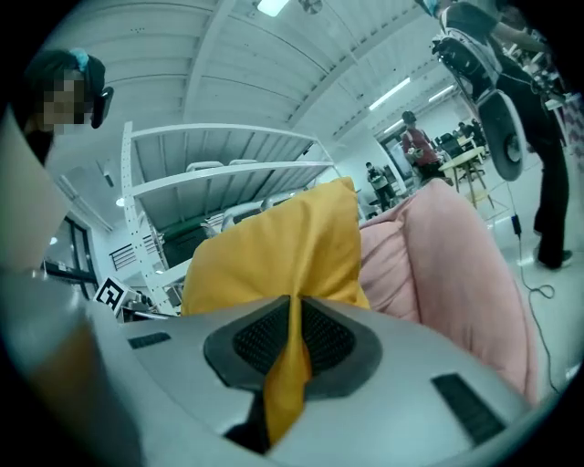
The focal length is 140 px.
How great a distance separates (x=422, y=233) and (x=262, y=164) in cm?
97.1

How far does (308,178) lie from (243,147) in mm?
918

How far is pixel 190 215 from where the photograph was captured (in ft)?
3.13

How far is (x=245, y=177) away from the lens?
950 mm

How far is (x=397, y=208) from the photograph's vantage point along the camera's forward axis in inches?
10.52

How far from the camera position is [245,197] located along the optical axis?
1291mm

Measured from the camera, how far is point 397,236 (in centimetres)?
25.3

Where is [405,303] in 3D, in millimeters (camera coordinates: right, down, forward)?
(222, 150, 216)

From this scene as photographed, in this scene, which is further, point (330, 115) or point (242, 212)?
point (330, 115)

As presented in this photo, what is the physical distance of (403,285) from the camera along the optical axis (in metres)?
0.23

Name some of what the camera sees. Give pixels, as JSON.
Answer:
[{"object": "held cushion", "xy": [273, 245]}, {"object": "pink armchair", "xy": [446, 265]}]

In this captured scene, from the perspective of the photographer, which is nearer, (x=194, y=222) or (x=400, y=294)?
(x=400, y=294)

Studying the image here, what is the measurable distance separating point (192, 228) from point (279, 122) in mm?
2699

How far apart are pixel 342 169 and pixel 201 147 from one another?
4.72 meters

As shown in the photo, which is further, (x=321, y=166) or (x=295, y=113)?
(x=295, y=113)

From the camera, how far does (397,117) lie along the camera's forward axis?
313.1 cm

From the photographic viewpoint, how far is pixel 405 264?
235mm

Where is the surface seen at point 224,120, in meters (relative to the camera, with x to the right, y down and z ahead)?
(-1.095, -1.679, 1.652)
